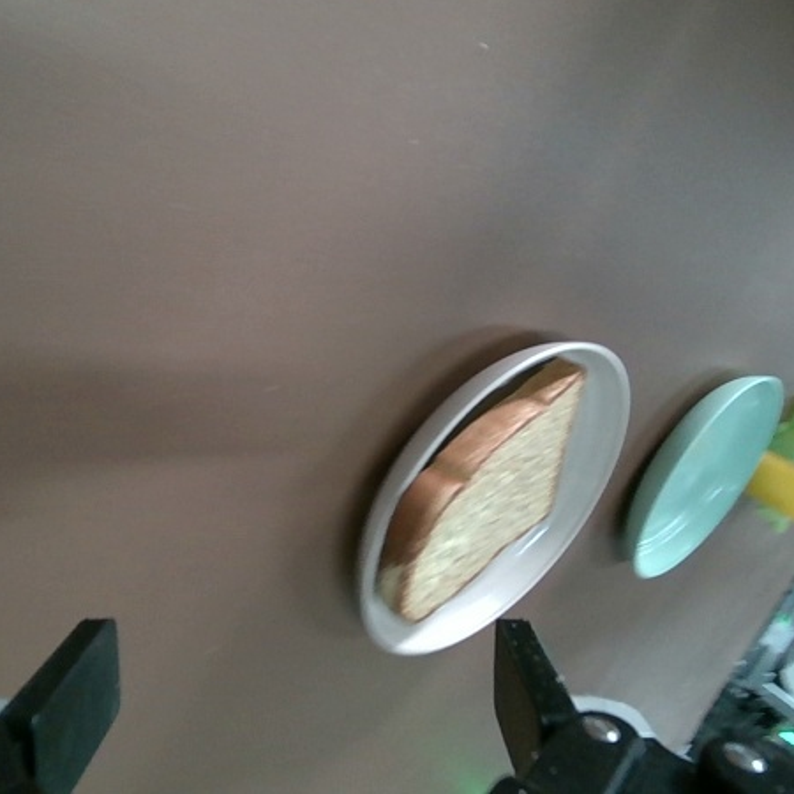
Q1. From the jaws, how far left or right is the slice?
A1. right 7.5 centimetres

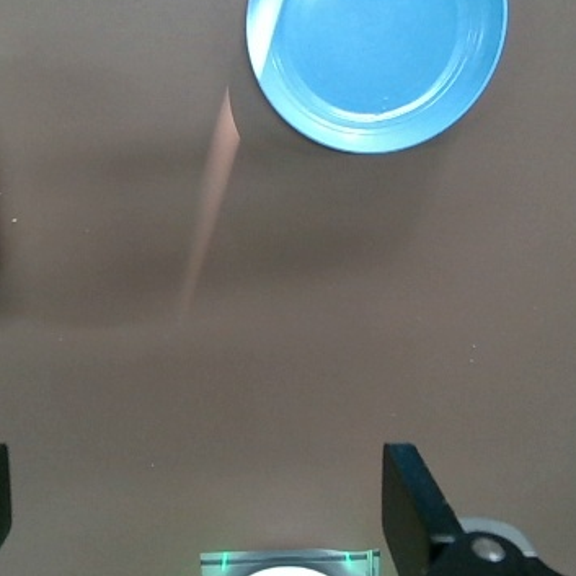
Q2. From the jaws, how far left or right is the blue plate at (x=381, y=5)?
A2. right 12.1 centimetres

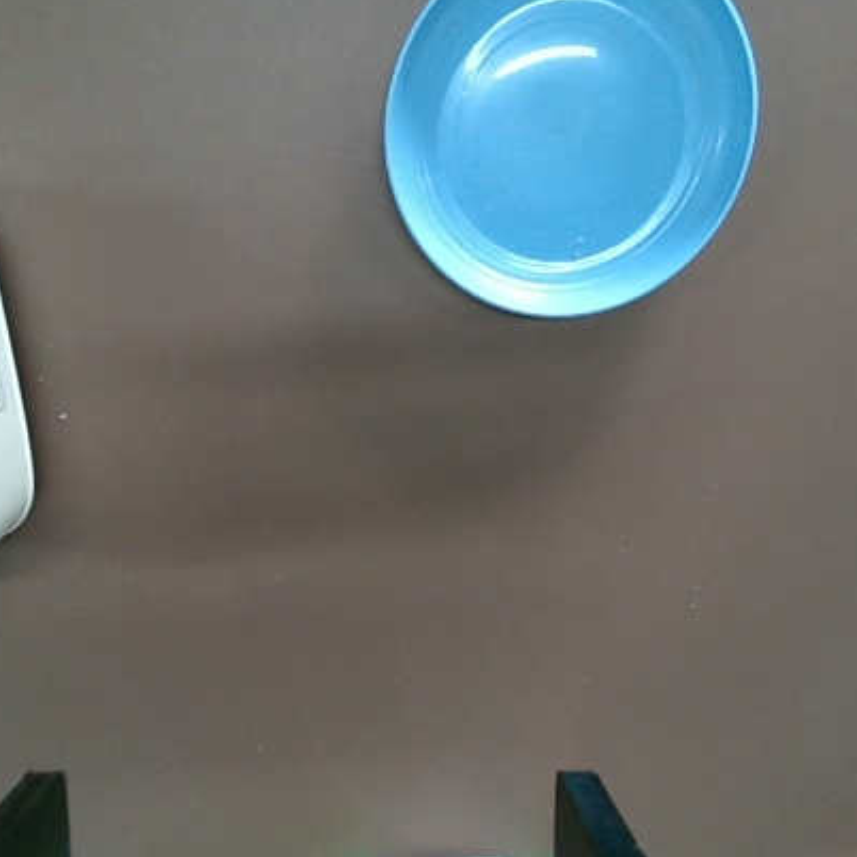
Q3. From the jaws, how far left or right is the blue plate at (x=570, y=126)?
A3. right 12.2 centimetres

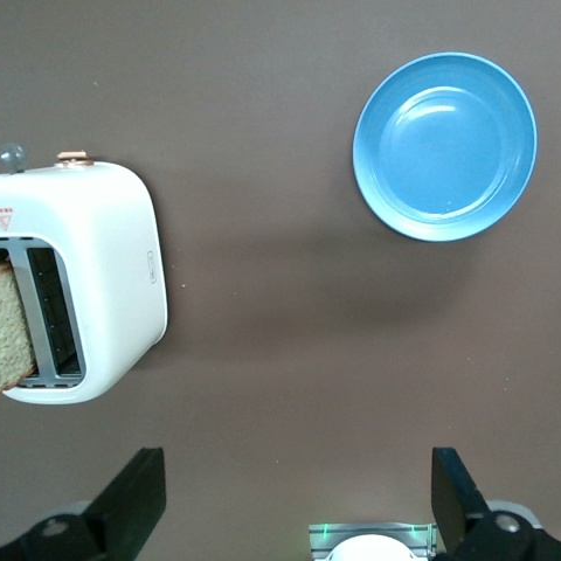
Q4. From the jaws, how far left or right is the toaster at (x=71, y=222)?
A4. left 21.3 centimetres

